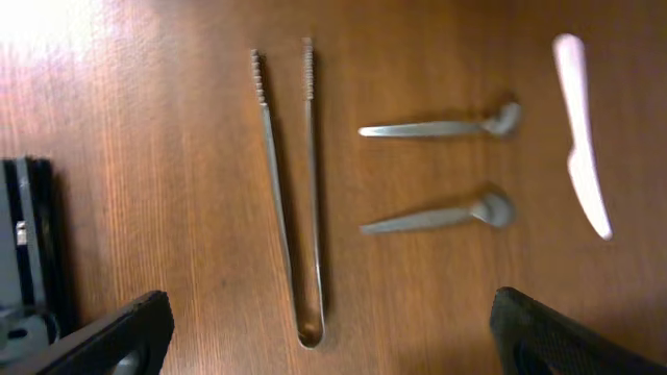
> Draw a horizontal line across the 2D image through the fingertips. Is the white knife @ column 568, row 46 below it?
no
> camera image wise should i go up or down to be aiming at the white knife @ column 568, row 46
up
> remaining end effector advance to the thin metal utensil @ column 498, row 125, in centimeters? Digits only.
20
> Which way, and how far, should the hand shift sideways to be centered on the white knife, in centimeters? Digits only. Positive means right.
+20
